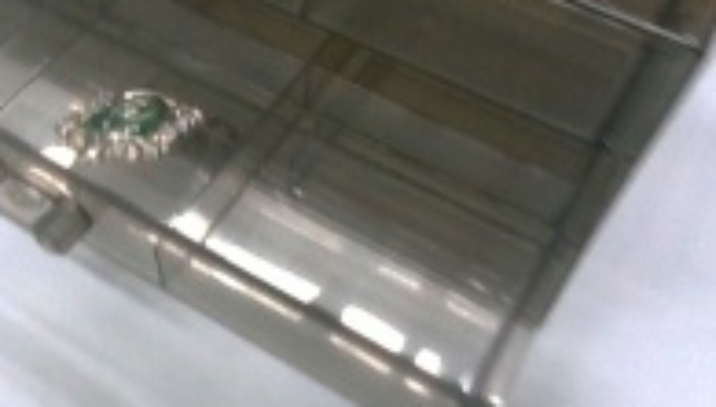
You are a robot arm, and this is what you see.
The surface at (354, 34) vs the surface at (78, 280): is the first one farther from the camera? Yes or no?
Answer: No.
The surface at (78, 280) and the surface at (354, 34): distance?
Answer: I'd say 10.6 centimetres.
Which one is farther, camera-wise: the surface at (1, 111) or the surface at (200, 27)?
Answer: Probably the surface at (1, 111).
